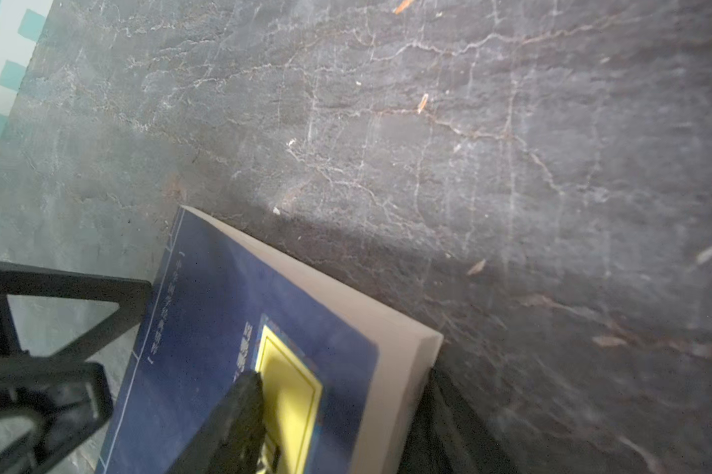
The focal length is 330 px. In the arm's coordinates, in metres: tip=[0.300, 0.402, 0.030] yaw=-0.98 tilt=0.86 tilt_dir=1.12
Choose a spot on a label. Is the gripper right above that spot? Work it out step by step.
Label: at (286, 372)
Going straight down, the gripper lands at: (339, 394)
Error right in the image ≈ -0.011 m
Error up in the image ≈ 0.006 m
Image right, in the arm's axes = (cos(yaw), sin(yaw)) = (cos(-0.98), sin(-0.98)) = (0.557, -0.830)
Image up, in the arm's axes = (-sin(yaw), cos(yaw)) = (0.830, 0.557)
Move = error right × image right + error up × image up = -0.011 × (0.557, -0.830) + 0.006 × (0.830, 0.557) = (-0.001, 0.012) m
Goal = tip + move = (0.300, 0.402) + (-0.001, 0.012) = (0.299, 0.414) m
Distance to move = √((-0.001)² + 0.012²) = 0.012 m
Lined up (within 0.02 m)? 0.012 < 0.02, so yes
